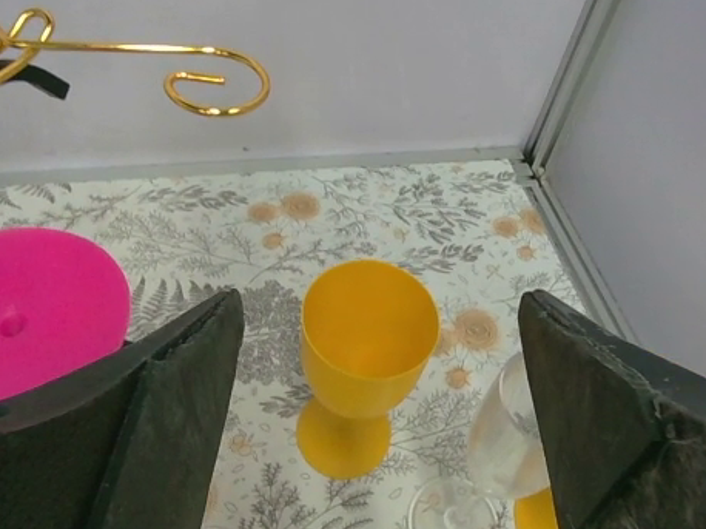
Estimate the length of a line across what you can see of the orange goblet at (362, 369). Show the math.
Physical size: about 7.1 cm
Endpoints: (302, 366), (421, 372)
Size in the image = sqrt((421 - 302)^2 + (372 - 366)^2) = 119 px
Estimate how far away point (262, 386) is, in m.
0.493
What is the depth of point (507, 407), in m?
0.283
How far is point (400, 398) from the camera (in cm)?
36.2
